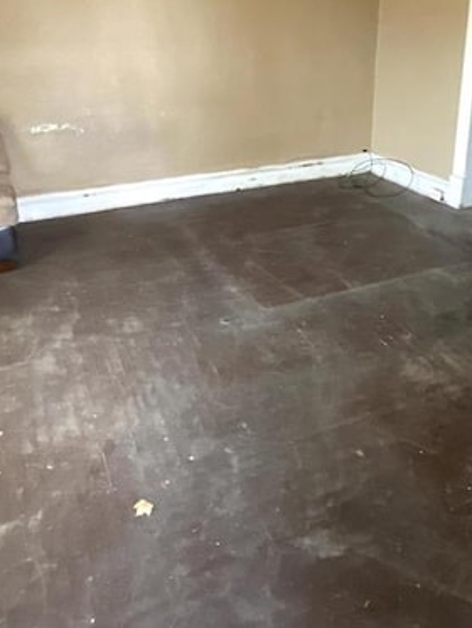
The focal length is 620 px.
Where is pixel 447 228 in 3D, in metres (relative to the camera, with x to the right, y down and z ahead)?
(1.34, -0.56, 3.74)

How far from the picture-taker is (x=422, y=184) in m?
4.30

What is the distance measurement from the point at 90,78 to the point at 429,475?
309cm

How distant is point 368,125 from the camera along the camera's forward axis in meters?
4.68

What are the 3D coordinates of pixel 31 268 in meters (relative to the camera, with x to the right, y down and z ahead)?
(-1.07, -0.28, 3.37)

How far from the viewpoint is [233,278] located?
322 centimetres

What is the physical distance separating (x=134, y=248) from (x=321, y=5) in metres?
2.27

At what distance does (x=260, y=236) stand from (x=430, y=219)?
114 centimetres

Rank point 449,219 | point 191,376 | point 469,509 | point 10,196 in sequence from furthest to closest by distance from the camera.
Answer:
point 449,219 > point 10,196 > point 191,376 > point 469,509

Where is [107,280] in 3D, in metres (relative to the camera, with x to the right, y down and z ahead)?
(-0.65, -0.21, 3.24)

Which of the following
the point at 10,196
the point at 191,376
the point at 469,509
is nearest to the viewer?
the point at 469,509

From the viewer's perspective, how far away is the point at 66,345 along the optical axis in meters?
2.73

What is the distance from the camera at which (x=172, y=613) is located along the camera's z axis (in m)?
1.68

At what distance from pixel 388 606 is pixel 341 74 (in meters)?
3.76

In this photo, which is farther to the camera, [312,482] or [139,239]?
[139,239]

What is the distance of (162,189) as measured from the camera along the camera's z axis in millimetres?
4274

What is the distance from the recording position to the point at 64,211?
13.4 ft

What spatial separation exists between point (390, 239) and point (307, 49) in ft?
5.51

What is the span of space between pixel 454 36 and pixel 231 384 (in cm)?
282

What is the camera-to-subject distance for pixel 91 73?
12.4 feet

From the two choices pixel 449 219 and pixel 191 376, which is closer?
pixel 191 376

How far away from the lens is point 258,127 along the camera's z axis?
14.3 ft

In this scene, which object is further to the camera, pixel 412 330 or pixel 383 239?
pixel 383 239
